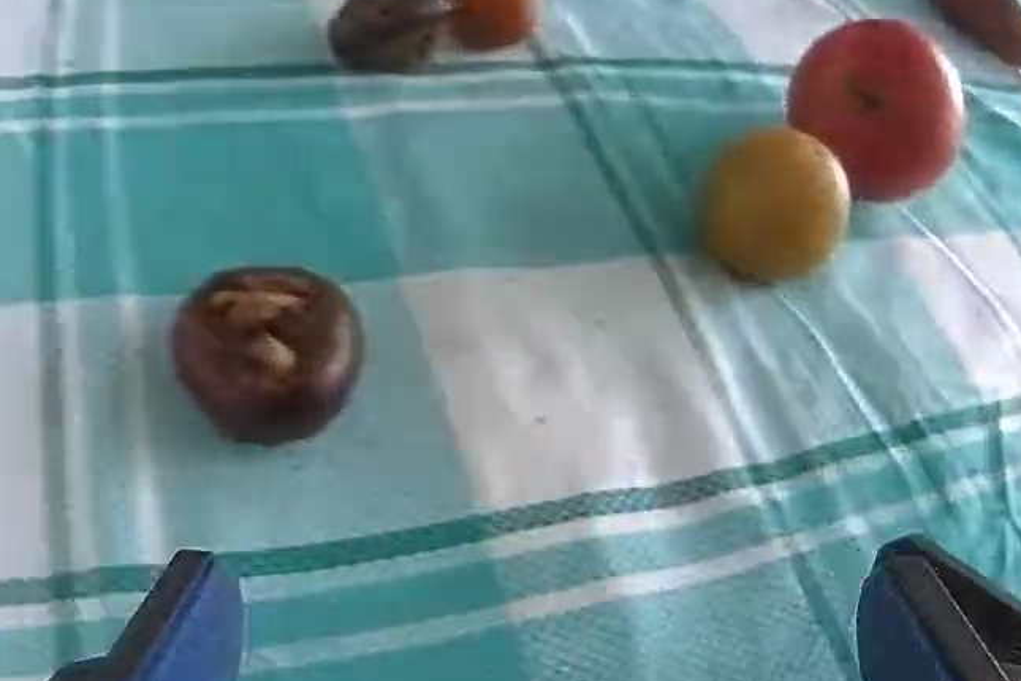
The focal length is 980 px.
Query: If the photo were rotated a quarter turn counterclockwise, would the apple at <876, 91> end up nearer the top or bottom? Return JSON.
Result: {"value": "top"}
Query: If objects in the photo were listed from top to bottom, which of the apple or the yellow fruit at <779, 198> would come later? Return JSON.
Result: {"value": "the yellow fruit"}
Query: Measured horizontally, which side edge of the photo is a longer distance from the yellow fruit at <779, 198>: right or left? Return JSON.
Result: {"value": "left"}
